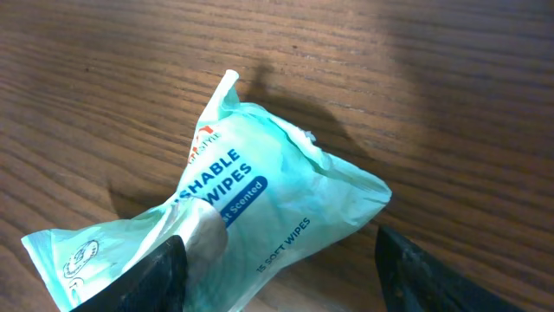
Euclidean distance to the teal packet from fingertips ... 2.2 cm.
